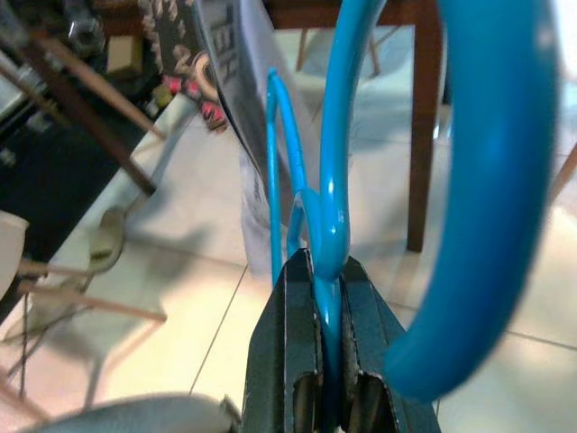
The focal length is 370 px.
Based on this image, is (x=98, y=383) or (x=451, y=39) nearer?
(x=451, y=39)

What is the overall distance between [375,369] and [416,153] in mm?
638

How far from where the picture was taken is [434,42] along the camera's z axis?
493mm

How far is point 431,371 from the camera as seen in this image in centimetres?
5.3

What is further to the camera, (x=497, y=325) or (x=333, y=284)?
(x=333, y=284)

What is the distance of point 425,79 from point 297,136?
48.4cm

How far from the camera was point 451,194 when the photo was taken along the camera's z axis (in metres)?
0.045

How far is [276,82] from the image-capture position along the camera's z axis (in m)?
0.165

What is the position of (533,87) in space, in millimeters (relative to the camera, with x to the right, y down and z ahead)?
(26, -13, 39)

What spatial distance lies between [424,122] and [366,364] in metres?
0.595

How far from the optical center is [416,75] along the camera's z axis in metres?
0.537

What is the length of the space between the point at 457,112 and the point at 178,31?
664 mm

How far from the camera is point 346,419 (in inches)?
2.63

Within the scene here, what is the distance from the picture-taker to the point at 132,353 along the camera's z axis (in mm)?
947

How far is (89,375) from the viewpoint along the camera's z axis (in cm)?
92.9

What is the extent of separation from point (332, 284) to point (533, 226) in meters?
0.042

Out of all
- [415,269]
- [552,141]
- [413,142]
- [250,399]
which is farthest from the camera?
[415,269]

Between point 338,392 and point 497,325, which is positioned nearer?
point 497,325

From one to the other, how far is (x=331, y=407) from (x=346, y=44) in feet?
0.231

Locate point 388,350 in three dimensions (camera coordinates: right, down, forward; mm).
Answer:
(17, 24, 61)

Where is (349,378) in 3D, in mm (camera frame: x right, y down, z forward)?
(11, 30, 64)

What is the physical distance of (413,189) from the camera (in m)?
0.727

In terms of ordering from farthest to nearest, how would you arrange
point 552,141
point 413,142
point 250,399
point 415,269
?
point 415,269 → point 413,142 → point 250,399 → point 552,141
